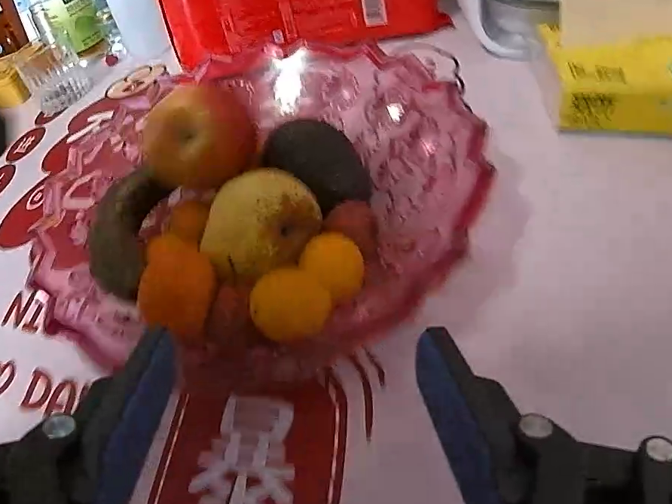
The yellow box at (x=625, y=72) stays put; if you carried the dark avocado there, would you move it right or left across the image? right
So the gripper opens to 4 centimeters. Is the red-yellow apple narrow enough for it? no
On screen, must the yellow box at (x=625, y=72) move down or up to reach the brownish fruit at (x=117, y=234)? down
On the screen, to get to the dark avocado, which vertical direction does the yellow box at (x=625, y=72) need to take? down
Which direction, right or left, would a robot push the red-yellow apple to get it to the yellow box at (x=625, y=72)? right
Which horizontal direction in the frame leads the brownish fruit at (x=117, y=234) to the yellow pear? right
